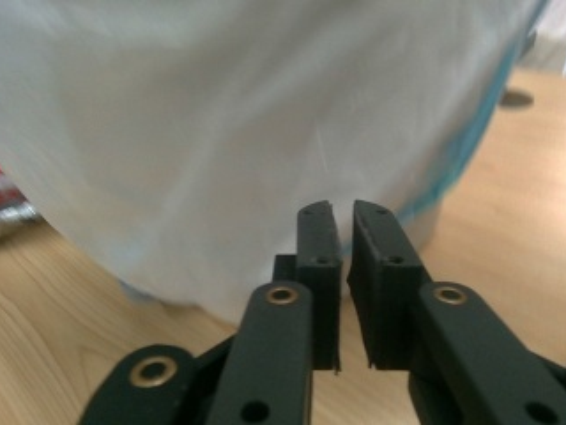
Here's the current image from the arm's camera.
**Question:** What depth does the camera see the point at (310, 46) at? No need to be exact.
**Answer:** 12 cm

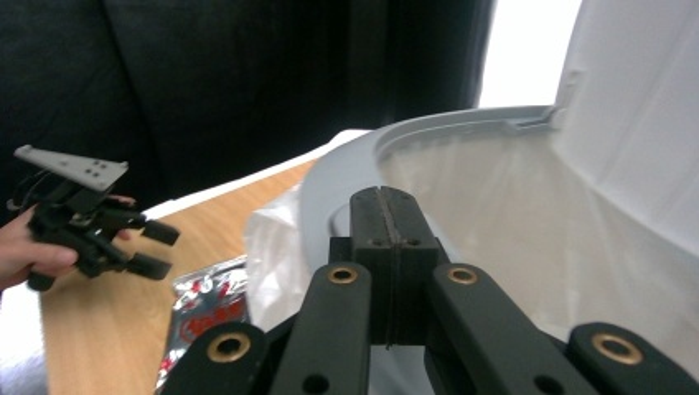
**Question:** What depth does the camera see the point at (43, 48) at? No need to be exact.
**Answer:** 90 cm

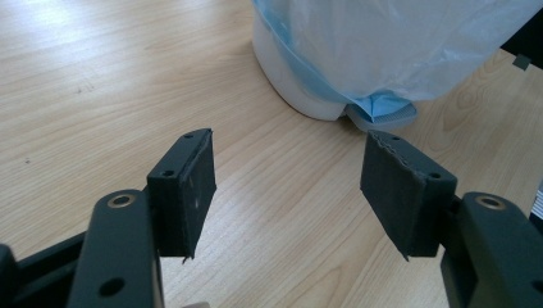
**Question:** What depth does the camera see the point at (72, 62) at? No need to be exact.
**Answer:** 27 cm

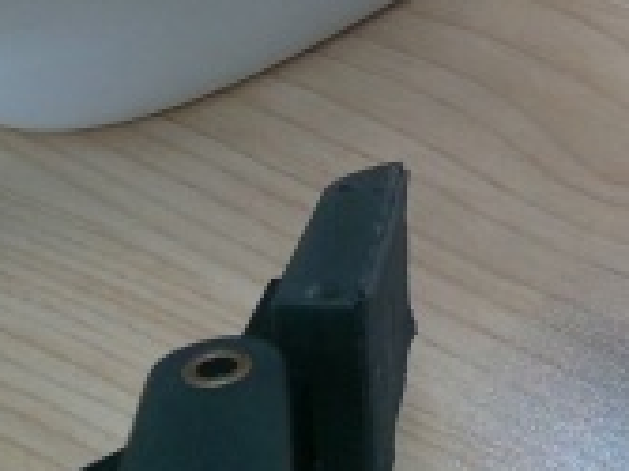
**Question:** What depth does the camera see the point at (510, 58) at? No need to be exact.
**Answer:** 16 cm

